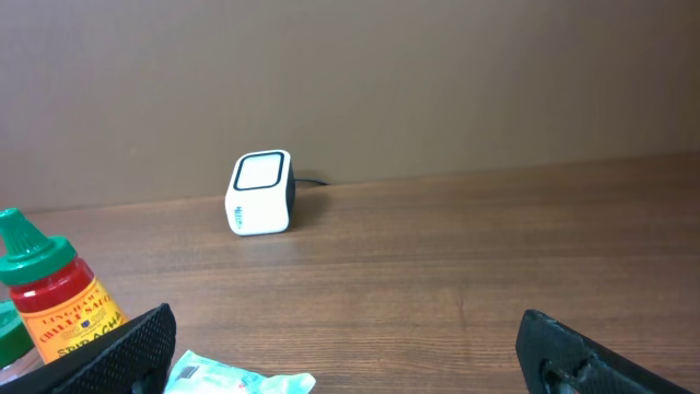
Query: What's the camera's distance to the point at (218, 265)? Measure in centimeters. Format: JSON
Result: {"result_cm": 46.0}
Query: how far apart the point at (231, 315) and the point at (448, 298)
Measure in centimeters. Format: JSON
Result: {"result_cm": 22.6}
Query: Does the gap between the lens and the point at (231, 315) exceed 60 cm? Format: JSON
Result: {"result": false}
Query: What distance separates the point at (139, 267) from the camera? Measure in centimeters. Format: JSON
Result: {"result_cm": 48.1}
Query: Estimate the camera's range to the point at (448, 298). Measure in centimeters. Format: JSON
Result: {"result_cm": 35.4}
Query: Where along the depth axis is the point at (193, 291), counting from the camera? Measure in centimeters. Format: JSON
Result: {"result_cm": 42.0}
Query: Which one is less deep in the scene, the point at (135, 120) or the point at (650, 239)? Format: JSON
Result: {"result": "point at (650, 239)"}
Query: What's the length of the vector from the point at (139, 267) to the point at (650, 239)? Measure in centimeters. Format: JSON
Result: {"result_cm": 63.0}
